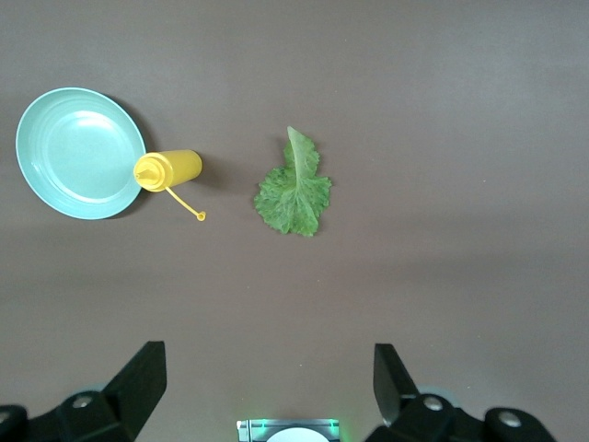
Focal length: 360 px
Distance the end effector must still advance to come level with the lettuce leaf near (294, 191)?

Roughly 15.9 inches

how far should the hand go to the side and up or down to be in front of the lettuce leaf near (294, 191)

Right 0.5 inches, then up 2.4 inches

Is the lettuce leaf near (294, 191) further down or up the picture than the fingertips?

Up

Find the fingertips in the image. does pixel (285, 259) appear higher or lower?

Higher

